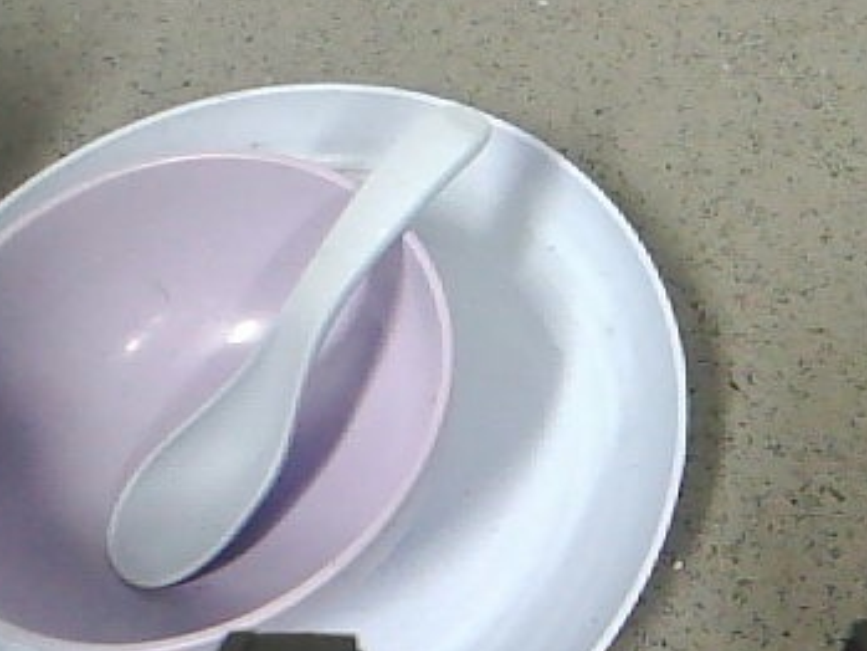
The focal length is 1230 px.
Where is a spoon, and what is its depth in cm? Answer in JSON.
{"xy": [187, 500], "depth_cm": 32.6}
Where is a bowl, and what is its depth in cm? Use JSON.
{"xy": [78, 339], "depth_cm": 33.9}
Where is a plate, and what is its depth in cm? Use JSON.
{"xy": [508, 575], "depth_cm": 32.3}
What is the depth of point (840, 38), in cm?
41.7
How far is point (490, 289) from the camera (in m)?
0.364
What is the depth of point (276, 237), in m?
0.344
